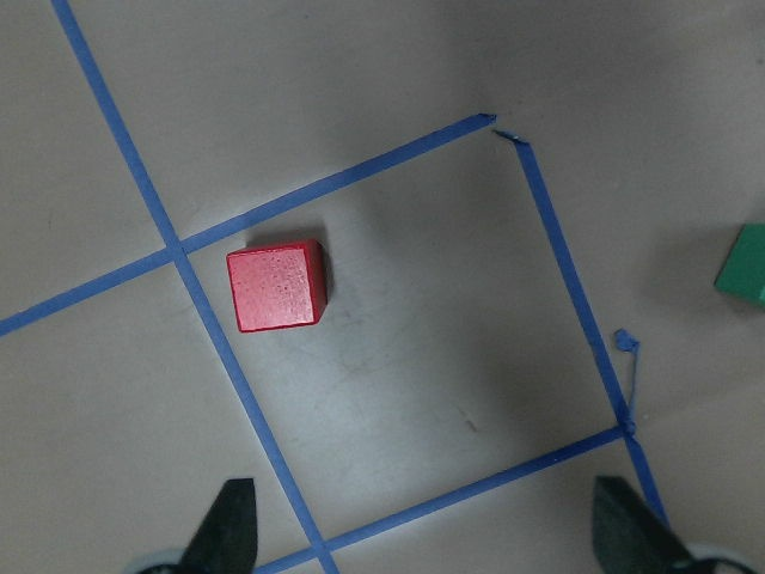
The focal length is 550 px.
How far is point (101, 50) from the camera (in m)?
0.353
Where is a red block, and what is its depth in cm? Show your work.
Position in the image: (277, 280)
Endpoints: (273, 247), (283, 326)
Span in the image = √((283 - 273)² + (326 - 247)²) = 80 px
Actual span ≈ 4.8 cm
Depth = focal length · actual span / span in the image = 550 · 4.8 / 80 = 33.0 cm
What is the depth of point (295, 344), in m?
0.385
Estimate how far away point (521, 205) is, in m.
0.369
